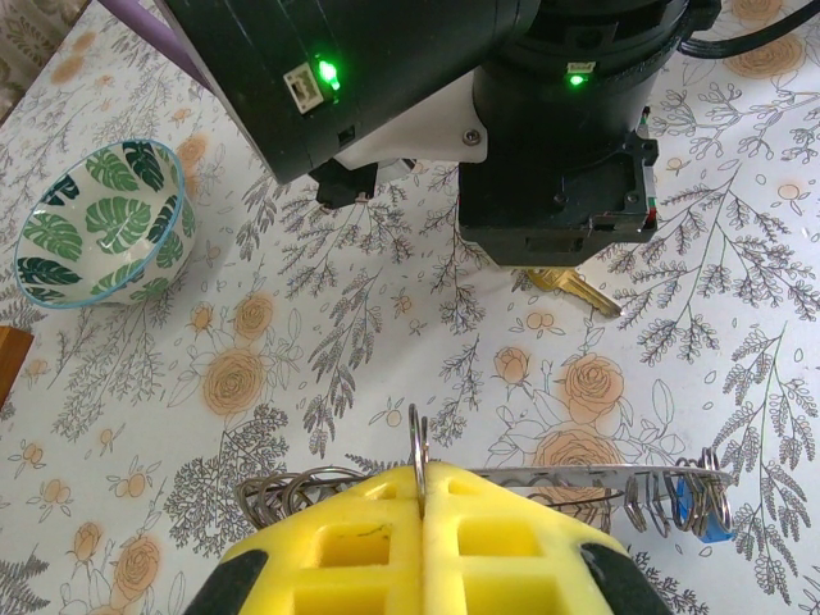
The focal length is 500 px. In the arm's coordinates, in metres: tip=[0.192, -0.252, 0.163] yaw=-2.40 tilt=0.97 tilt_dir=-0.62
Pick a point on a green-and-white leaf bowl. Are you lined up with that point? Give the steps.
Green-and-white leaf bowl: pixel (106, 236)
Going straight down, the gripper lands at: (520, 537)
Gap right in the picture ≈ -0.265 m
Gap up in the picture ≈ 0.199 m
Picture right, in the arm's axes = (cos(yaw), sin(yaw)) = (cos(-2.40), sin(-2.40)) = (-0.737, -0.675)
Picture up, in the arm's axes = (-sin(yaw), cos(yaw)) = (0.675, -0.737)
Move = gap right * picture right + gap up * picture up = -0.265 * (-0.737, -0.675) + 0.199 * (0.675, -0.737) = (0.330, 0.032) m
Goal = tip + move = (0.192, -0.252) + (0.330, 0.032) = (0.522, -0.220) m
Distance to move = sqrt(0.330^2 + 0.032^2) = 0.332 m
Lined up (within 0.02 m)? 0.332 >= 0.02, so no
